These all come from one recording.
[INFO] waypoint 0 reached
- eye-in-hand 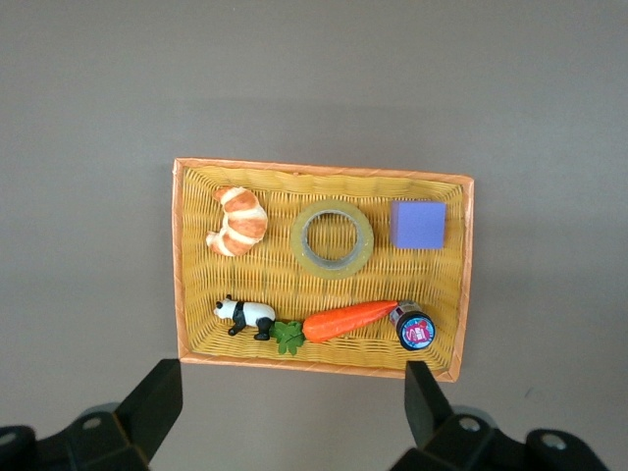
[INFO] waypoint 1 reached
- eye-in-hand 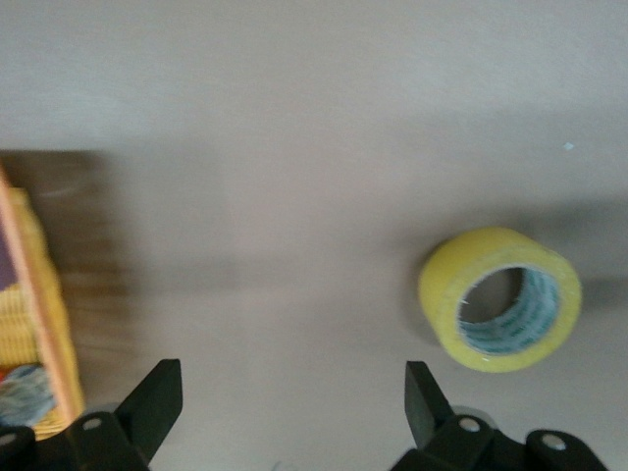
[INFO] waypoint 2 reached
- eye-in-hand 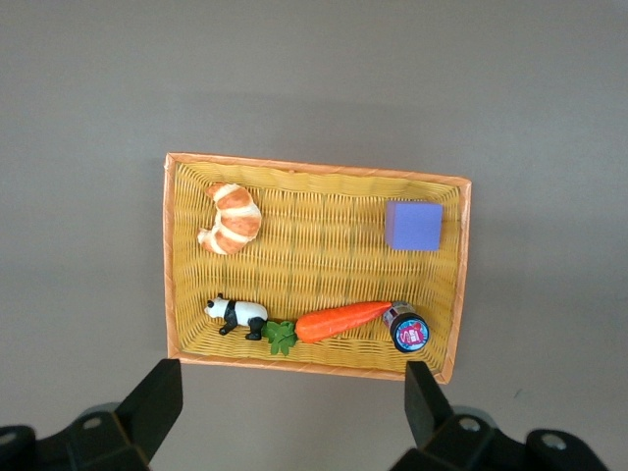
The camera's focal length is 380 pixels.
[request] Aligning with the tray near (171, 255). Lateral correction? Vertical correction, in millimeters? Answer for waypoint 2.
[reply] 183 left, then 11 up
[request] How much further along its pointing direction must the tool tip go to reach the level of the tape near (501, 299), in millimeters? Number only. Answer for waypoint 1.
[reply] 167
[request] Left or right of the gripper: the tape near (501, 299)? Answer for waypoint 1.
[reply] right
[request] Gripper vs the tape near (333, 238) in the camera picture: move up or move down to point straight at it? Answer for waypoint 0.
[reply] up
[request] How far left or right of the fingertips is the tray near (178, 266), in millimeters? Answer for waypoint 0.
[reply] 178 left
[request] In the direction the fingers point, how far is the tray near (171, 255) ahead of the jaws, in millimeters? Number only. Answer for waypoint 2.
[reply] 339
